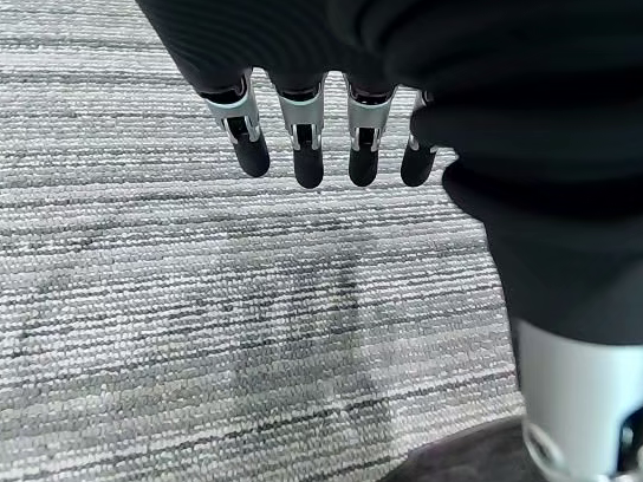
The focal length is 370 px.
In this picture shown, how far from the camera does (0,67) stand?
0.274 m

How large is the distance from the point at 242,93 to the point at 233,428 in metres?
0.168

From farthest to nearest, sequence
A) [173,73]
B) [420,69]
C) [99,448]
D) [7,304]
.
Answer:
1. [173,73]
2. [7,304]
3. [99,448]
4. [420,69]

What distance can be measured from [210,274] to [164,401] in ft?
0.246

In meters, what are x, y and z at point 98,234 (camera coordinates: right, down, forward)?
(-0.137, -0.004, 0.232)

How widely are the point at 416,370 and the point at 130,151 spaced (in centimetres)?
24.2

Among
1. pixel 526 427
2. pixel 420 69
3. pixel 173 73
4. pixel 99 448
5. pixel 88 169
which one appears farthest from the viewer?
pixel 173 73

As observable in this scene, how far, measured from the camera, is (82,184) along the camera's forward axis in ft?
0.802

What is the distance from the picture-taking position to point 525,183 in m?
0.061

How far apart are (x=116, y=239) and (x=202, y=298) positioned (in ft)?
0.215

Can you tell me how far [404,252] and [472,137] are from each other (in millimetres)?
211

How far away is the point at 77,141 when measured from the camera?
10.15 inches

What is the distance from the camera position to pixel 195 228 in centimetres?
24.6

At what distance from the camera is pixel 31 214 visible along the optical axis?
23.0 cm

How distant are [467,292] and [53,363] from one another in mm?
255

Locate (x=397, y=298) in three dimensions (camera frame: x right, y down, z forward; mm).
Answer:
(52, 39, 249)

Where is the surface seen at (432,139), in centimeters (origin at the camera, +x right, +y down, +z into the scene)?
(2.1, -1.9, 7.1)

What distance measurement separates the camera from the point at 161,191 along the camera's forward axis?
25.3cm

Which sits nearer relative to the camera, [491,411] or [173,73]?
[491,411]

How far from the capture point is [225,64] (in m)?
0.095

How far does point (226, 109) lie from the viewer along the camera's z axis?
0.449 feet

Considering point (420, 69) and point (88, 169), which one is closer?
point (420, 69)

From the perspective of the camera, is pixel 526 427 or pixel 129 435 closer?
pixel 526 427
